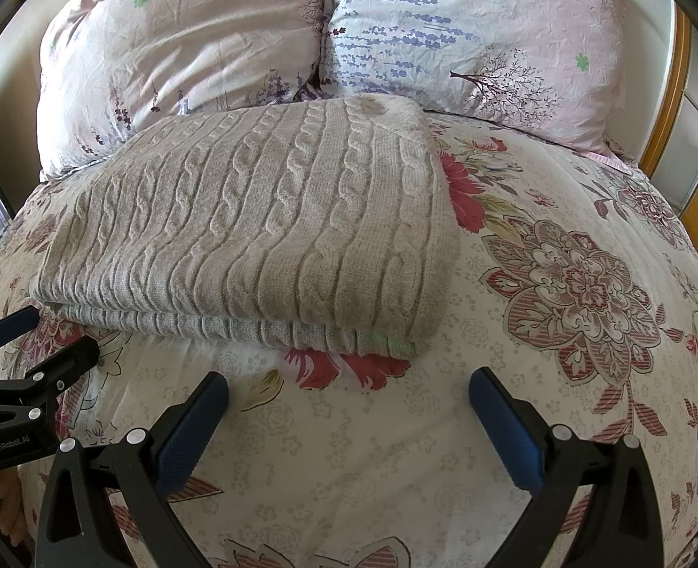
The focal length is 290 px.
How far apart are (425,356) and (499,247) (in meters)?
0.090

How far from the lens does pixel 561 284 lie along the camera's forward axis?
0.139 metres

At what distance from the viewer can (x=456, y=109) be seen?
10.99 inches

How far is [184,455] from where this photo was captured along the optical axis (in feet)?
0.209

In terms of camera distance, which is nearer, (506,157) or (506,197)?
(506,197)

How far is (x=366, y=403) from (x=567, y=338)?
0.109 meters

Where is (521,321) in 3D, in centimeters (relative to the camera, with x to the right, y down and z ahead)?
(8.6, 1.8, 12.5)

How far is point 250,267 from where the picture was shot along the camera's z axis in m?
0.093

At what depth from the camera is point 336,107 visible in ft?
0.590

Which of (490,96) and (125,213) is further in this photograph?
(490,96)

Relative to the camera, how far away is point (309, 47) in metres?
0.246

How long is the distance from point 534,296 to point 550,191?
139mm

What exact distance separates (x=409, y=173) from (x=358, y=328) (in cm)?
7.3

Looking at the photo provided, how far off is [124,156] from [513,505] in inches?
11.50

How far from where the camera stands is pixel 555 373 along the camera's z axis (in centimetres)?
10.7

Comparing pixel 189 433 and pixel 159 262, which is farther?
pixel 159 262

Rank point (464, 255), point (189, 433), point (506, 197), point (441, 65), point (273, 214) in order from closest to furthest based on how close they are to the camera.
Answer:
1. point (189, 433)
2. point (273, 214)
3. point (464, 255)
4. point (506, 197)
5. point (441, 65)

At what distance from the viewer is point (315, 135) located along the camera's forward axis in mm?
144

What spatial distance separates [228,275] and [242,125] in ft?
0.394

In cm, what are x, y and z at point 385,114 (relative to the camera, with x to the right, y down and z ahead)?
(2.4, -11.1, 16.6)

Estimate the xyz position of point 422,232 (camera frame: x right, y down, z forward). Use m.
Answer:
(0.025, -0.018, 0.097)

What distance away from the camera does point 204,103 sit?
24.5cm

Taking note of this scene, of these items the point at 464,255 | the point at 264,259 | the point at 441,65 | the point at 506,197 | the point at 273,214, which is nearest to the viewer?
the point at 264,259
